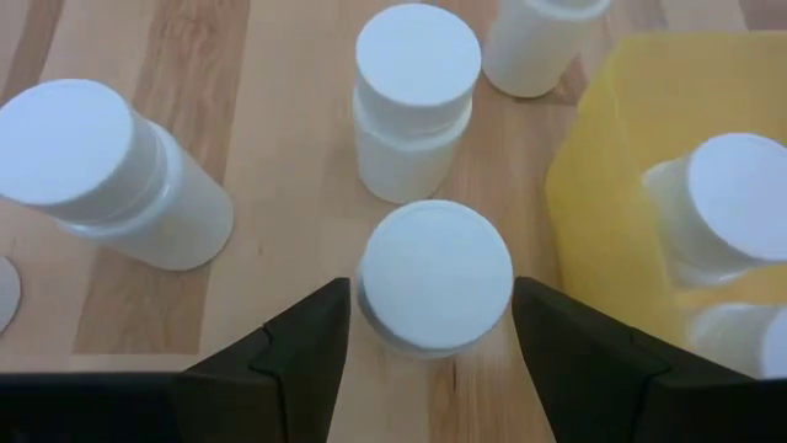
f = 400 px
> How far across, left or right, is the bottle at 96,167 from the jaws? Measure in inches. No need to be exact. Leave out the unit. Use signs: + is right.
-3
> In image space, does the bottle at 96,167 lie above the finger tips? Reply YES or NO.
YES.
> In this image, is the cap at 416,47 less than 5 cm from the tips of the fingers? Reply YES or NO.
NO.
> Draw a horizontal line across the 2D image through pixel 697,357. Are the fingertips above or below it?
Above.
